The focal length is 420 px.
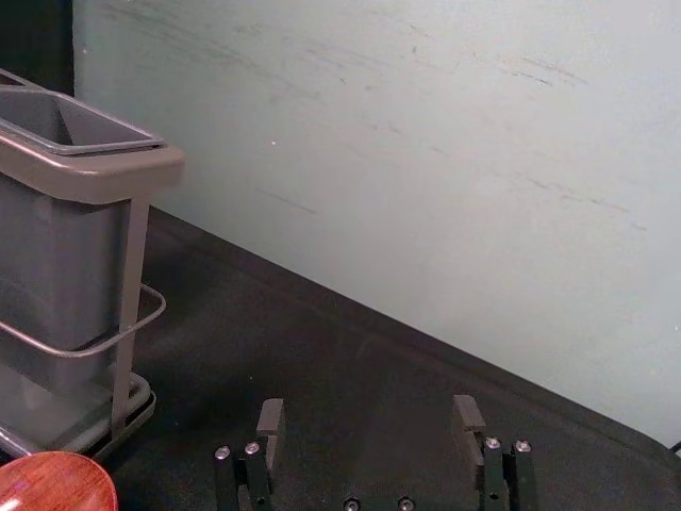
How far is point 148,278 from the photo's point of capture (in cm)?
36.3

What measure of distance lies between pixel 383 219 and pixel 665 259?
1.395ft

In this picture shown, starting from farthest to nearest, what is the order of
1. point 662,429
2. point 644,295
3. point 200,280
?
point 662,429, point 644,295, point 200,280

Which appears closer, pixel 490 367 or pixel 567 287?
pixel 490 367

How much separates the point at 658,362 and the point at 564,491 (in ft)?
1.650

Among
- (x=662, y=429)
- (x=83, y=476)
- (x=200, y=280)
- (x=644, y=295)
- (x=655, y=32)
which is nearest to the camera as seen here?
(x=83, y=476)

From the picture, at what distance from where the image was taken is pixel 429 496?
0.264 meters

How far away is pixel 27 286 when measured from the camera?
0.170 metres

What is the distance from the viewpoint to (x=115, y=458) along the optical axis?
0.221 metres

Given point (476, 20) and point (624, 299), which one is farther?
point (624, 299)

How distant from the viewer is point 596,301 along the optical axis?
2.179 feet

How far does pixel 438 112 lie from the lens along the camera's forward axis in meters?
0.633

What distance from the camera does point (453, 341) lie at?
76.7cm

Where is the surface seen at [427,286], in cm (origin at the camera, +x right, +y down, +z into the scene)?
(15.5, 5.4, 74.4)

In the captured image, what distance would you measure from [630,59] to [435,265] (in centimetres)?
39.2

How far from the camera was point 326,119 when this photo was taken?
2.263ft

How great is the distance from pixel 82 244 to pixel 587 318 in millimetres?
729

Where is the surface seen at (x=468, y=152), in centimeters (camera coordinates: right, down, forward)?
(19.8, -15.9, 64.1)

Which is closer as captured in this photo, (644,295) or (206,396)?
(206,396)

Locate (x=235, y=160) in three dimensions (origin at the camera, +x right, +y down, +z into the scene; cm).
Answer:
(-19.0, -17.6, 76.7)

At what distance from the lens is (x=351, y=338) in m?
0.377

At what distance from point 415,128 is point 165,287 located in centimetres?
45.7

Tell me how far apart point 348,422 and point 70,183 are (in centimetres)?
23.1
